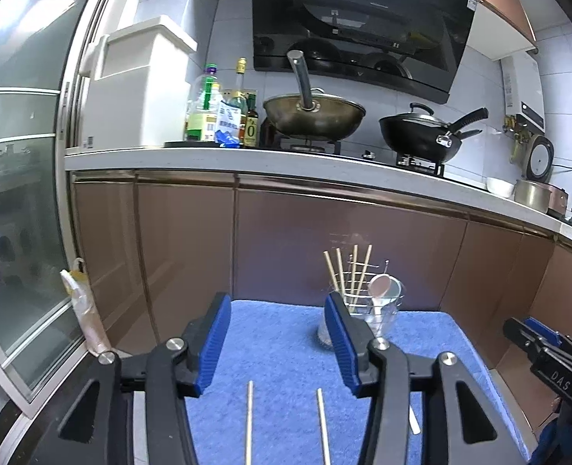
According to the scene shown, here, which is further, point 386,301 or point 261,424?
point 386,301

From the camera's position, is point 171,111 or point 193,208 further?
point 171,111

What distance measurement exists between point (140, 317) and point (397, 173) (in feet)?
2.576

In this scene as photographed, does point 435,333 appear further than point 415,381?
Yes

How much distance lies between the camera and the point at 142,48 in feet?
1.265

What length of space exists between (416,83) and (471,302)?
0.883m

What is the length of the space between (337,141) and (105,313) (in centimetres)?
97.1

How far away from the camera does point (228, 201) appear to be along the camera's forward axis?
0.487 metres

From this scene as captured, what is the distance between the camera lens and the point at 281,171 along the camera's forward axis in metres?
0.456

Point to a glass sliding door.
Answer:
[15,205]

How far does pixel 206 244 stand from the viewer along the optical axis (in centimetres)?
52.0

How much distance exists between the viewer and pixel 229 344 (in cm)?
40.7

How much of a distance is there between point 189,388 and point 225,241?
0.467 metres

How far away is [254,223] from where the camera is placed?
1.641ft

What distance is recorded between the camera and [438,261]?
1.670 ft

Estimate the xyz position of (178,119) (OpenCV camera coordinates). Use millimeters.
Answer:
(-304, -322, 585)

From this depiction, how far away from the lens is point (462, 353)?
1.236ft

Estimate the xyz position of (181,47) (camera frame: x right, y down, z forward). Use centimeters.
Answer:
(-29.6, -53.7, 49.7)
